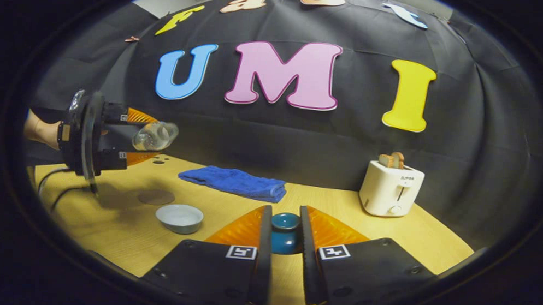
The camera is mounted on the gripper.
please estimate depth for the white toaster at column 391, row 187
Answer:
11.7 inches
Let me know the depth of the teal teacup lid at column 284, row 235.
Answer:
4.3 inches
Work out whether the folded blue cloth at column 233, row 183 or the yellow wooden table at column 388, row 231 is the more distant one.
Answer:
The folded blue cloth
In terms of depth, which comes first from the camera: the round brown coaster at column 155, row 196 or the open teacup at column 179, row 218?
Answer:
The open teacup
